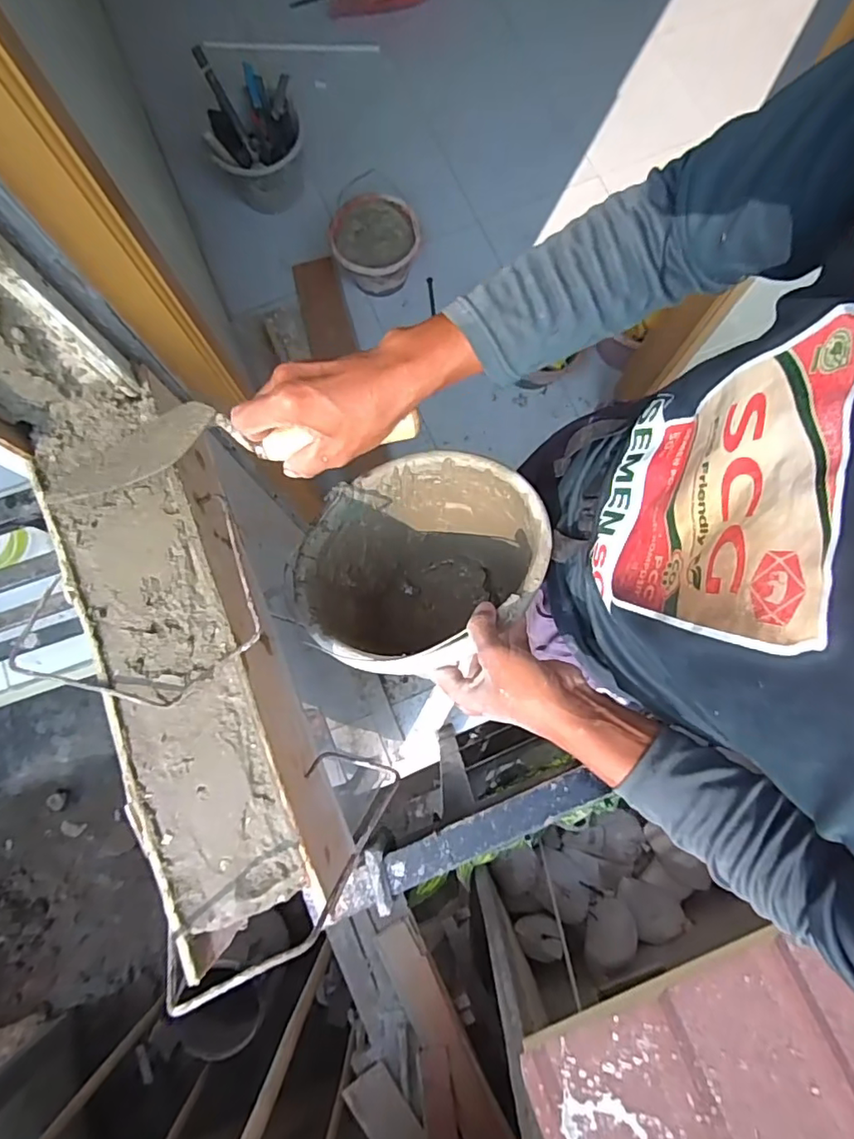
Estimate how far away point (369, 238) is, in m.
1.534
